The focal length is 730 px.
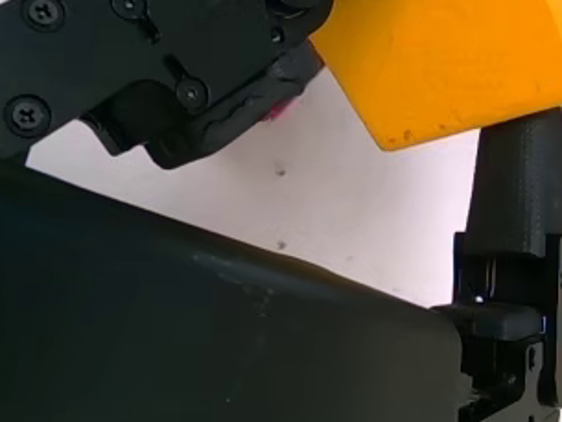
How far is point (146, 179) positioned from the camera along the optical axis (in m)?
0.219

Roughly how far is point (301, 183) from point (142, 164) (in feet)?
0.202

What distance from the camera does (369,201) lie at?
281 millimetres

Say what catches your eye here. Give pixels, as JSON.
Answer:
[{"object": "yellow block", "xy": [454, 13]}]

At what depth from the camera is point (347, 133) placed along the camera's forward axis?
269 millimetres

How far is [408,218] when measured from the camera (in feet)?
0.974

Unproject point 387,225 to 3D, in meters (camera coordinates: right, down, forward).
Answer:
(0.043, 0.006, 0.290)

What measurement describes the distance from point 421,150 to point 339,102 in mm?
51

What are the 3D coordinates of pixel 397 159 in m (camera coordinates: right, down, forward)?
(0.047, -0.021, 0.288)

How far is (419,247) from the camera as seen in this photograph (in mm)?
304

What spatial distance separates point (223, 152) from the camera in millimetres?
234

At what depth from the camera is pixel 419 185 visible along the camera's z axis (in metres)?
0.299

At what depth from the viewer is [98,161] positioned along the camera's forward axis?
0.209 meters
